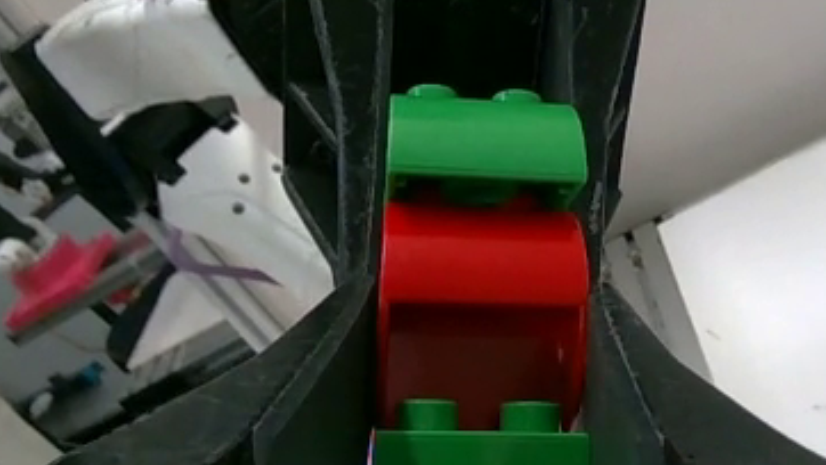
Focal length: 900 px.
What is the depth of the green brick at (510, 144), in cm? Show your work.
Actual span ≈ 3.1 cm
Edges: (389, 136), (585, 149)
Span in the image = sqrt((585 - 389)^2 + (149 - 136)^2) = 196 px
Distance = focal length * actual span / span in the image = 900 * 3.1 / 196 = 14.2 cm
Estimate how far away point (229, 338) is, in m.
1.04
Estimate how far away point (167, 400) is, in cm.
101.0
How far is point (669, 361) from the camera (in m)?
0.11
